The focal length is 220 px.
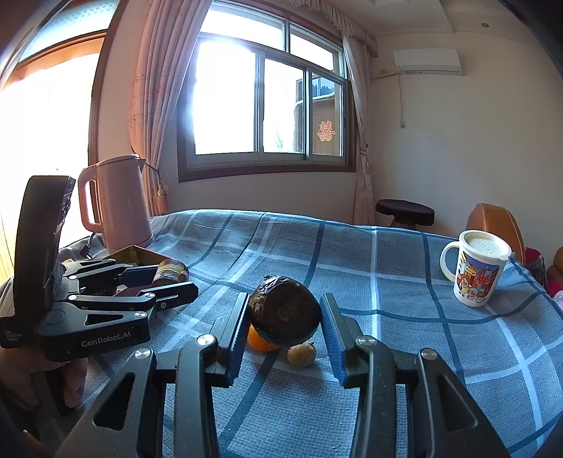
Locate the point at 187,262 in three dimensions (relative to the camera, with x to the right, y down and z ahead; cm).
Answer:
(-18.4, 3.7, 38.3)

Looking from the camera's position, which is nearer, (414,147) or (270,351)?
(270,351)

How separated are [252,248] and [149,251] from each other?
0.19 metres

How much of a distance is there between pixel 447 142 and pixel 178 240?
95.98 inches

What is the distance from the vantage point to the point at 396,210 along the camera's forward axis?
1.75 metres

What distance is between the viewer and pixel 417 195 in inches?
78.57

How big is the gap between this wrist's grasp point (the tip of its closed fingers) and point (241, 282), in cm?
20.0

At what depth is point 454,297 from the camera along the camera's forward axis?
26.2 centimetres

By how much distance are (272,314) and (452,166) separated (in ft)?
7.97

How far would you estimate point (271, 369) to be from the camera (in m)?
0.18

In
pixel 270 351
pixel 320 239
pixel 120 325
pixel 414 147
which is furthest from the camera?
pixel 414 147

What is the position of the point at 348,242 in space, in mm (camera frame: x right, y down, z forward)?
(117, 0, 383)

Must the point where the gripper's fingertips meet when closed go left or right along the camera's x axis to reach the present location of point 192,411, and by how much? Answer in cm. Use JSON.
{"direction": "left", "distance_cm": 2.7}

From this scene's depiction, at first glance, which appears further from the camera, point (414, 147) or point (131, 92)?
point (414, 147)

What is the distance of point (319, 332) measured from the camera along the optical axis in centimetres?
22.8

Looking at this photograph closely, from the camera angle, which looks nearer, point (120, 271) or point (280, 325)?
point (280, 325)

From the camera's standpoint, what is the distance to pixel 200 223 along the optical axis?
479mm

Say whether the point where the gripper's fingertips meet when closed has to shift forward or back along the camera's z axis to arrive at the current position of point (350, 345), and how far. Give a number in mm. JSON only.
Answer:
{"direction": "back", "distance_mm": 54}

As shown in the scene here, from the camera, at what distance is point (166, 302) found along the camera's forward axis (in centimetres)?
14.0

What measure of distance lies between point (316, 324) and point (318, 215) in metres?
1.96

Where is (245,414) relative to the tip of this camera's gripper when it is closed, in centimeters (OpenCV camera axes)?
(-3.2, 10.1, 0.2)

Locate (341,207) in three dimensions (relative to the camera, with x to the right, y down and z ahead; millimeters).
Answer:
(618, -374, 2236)

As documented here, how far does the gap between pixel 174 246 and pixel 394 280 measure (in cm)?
44.2

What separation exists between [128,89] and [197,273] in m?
1.16

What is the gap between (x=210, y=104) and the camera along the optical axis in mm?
1156

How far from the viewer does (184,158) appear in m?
1.10

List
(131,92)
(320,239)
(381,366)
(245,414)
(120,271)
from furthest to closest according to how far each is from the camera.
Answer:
(131,92), (320,239), (120,271), (245,414), (381,366)
